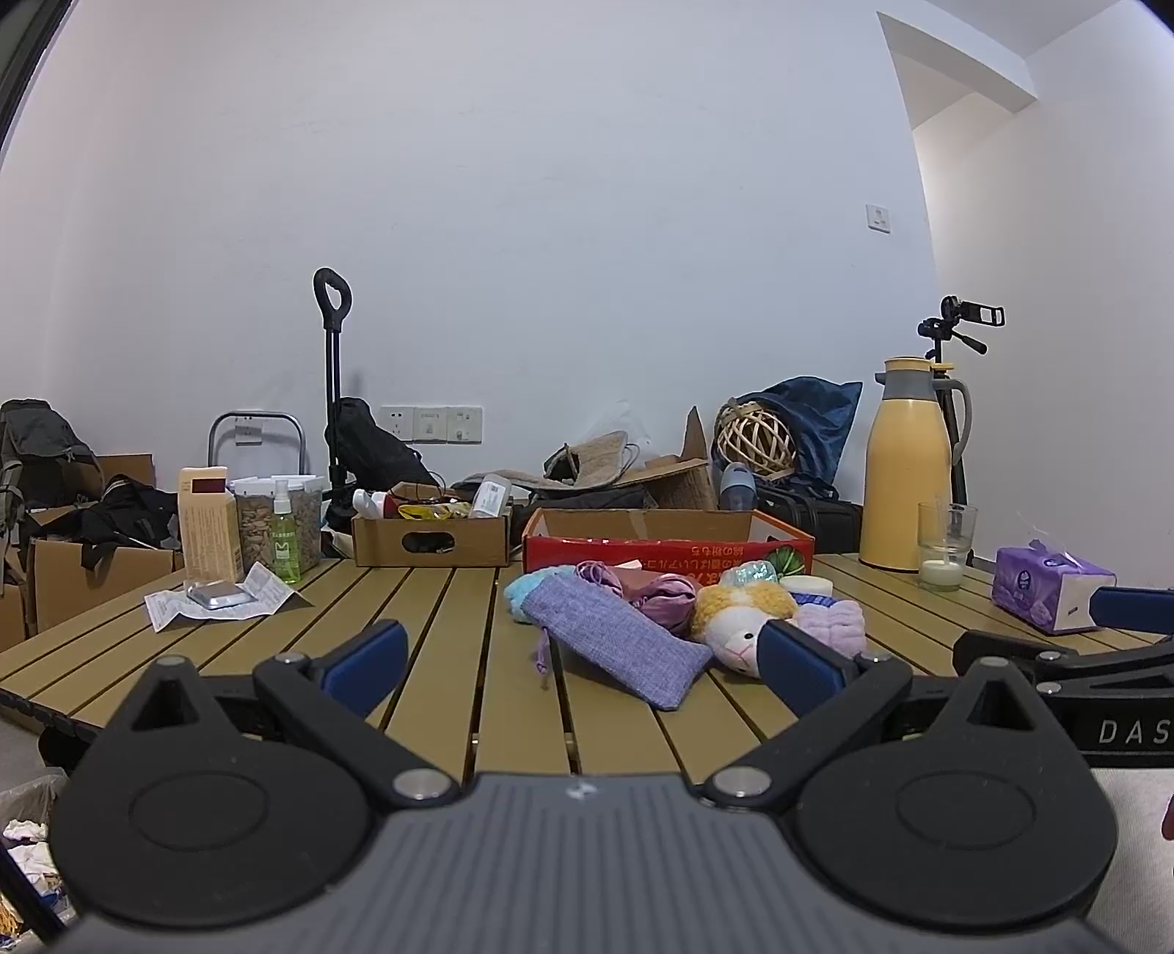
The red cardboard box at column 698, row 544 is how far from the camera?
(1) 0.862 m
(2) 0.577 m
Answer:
2
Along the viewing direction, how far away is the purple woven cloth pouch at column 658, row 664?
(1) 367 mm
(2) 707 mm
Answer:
1
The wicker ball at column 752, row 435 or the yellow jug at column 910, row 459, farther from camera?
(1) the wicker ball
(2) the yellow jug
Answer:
1
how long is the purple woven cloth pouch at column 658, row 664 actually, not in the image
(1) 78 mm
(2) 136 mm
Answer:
2
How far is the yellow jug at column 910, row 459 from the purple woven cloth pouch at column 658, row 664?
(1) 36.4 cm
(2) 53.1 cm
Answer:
2
